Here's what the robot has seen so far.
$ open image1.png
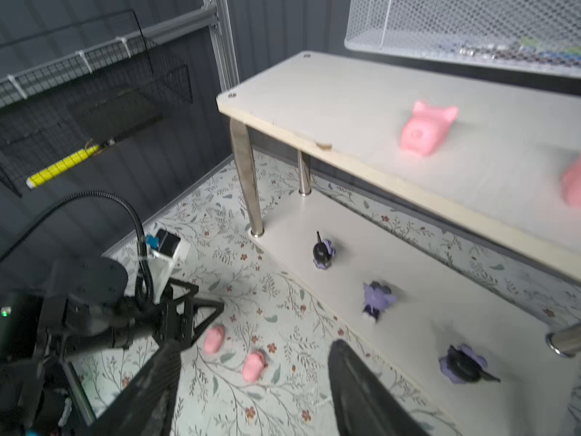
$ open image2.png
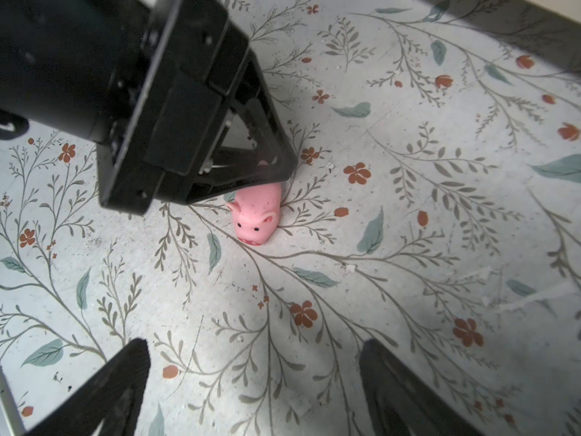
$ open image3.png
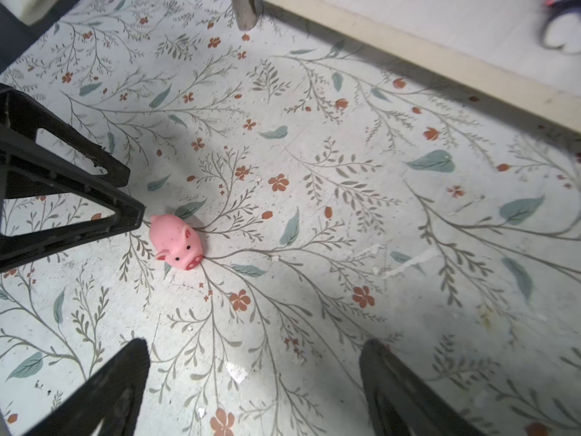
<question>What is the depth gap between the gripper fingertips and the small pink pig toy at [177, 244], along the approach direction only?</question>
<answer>That'd be 9 cm.</answer>
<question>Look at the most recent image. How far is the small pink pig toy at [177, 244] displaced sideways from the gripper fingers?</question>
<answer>6 cm to the left, approximately.</answer>
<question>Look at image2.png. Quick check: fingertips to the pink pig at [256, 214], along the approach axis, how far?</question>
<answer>7 cm more.</answer>
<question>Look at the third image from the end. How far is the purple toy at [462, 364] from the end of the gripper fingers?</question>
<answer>Distance is 36 cm.</answer>
